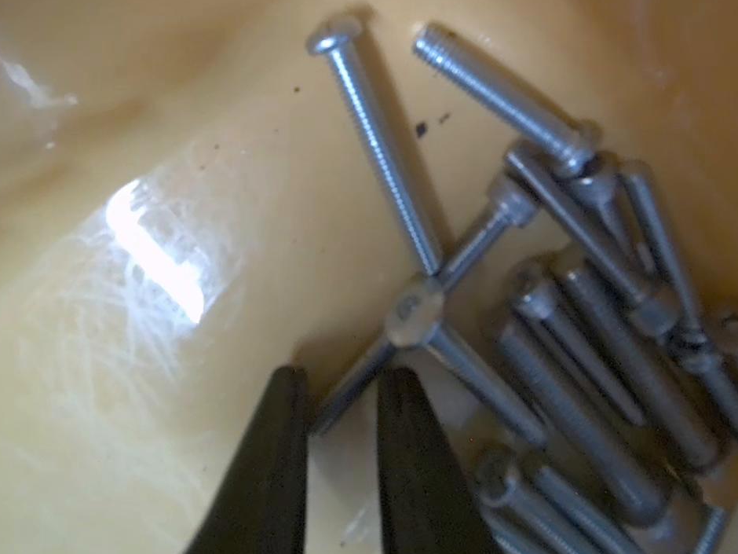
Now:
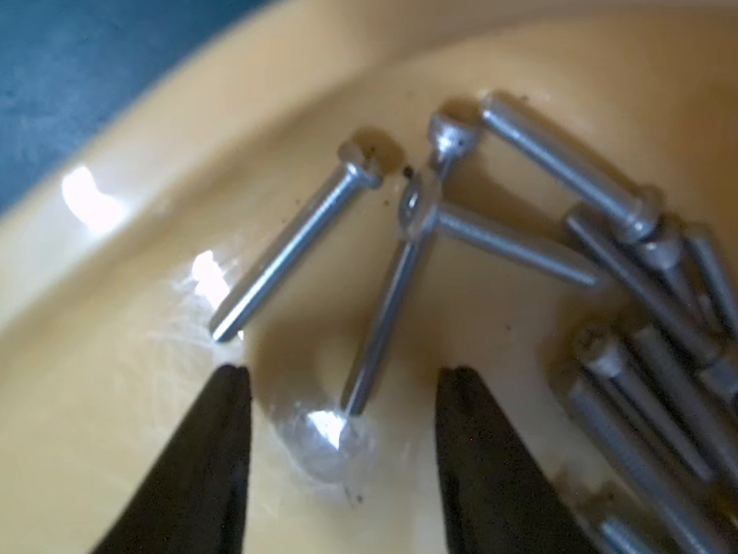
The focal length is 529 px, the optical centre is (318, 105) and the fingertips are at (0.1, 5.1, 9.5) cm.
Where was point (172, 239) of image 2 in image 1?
[71, 183]
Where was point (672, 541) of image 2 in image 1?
[605, 488]
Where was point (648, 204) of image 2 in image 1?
[585, 138]
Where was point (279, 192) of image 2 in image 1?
[193, 134]
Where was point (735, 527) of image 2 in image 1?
[666, 471]
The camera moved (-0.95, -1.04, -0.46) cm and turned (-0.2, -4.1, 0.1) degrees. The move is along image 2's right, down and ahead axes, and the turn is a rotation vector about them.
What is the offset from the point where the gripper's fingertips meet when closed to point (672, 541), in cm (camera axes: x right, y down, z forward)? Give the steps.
Match in image 1: (605, 488)
Lens distortion: small, but non-square pixels can throw off triangulation
Depth by eye ~ 10.2 cm
Right of the camera ~ 6.8 cm
Down from the camera ~ 7.9 cm
Offset = (right, down, depth) - fingertips = (6.8, 7.9, 10.2) - (0.1, 5.1, 9.5) = (6.7, 2.8, 0.7) cm
Between the fingers? no
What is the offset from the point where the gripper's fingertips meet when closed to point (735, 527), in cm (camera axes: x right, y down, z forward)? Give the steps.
Match in image 1: (666, 471)
Lens distortion: small
Without the rotation = (666, 471) rotated by (0.2, 4.1, -0.1) degrees = (723, 487)
Shift in y = 487 - 527 = -40 px
Pixels from centre = 487 - 105 = 382 px
Depth = (focal length * move down - pixels from centre * move ahead) / shift = (529 * (-1.04) - 382 * (-0.46)) / (-40) = (-550.16 - (-175.72)) / (-40) = -374.44 / (-40) = 9.4 cm
Right of the camera ~ 7.4 cm
Down from the camera ~ 7.0 cm
Offset = (right, down, depth) - fingertips = (7.4, 7.0, 9.4) - (0.1, 5.1, 9.5) = (7.3, 1.9, -0.1) cm
Between the fingers? no
